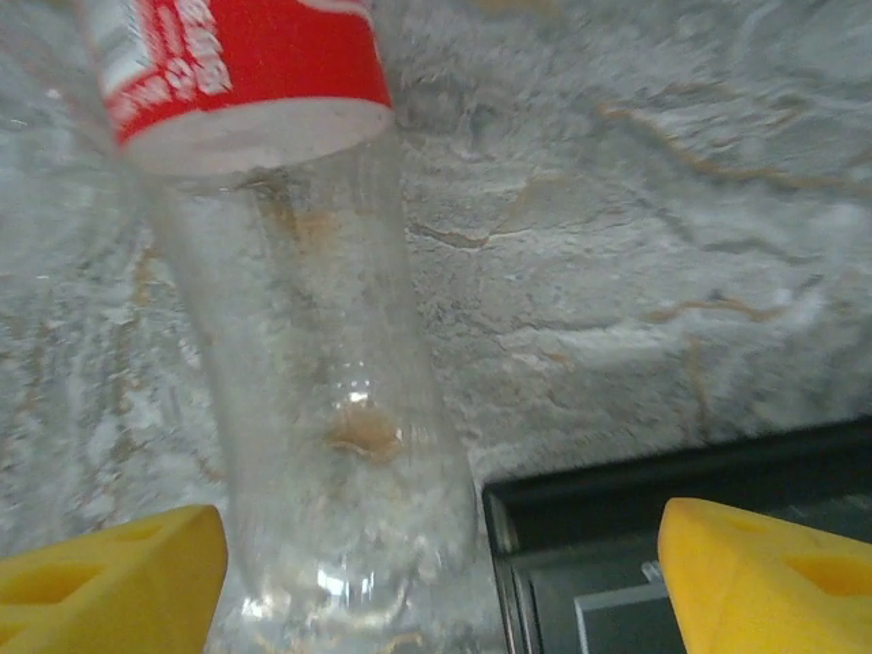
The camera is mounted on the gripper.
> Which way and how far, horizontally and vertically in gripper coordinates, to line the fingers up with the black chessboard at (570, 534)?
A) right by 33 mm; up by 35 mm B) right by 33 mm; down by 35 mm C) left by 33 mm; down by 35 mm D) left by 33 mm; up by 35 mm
B) right by 33 mm; down by 35 mm
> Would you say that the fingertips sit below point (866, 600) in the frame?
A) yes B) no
B) no
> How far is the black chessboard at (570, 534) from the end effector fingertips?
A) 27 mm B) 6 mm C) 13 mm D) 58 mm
D) 58 mm
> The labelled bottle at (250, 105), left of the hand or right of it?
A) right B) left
B) left
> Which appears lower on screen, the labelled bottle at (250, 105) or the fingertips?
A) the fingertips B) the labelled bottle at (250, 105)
A) the fingertips
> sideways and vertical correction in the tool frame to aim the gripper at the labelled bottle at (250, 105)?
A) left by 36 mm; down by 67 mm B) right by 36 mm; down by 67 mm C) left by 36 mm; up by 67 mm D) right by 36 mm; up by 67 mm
C) left by 36 mm; up by 67 mm
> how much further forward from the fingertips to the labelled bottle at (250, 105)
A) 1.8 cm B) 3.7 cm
B) 3.7 cm
